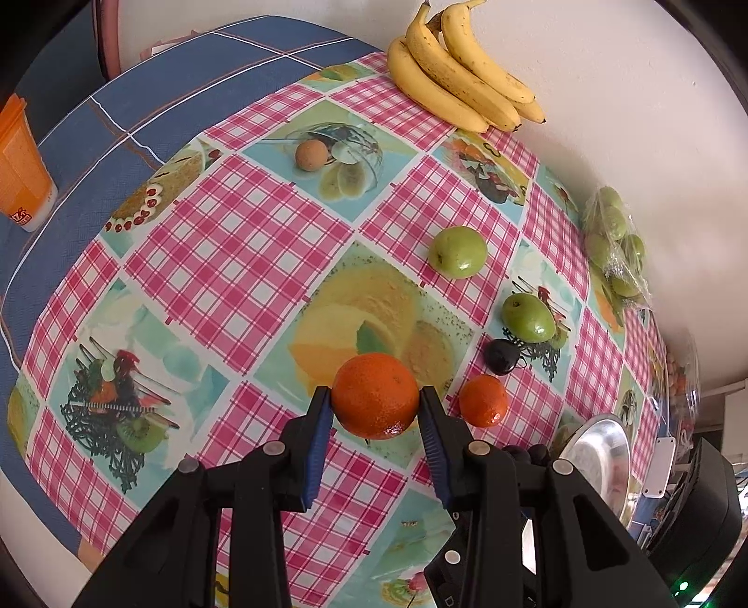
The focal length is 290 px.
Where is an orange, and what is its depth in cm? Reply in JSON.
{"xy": [375, 391], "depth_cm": 10.5}
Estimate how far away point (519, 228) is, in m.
0.26
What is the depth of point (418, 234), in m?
0.22
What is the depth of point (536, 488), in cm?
6.3
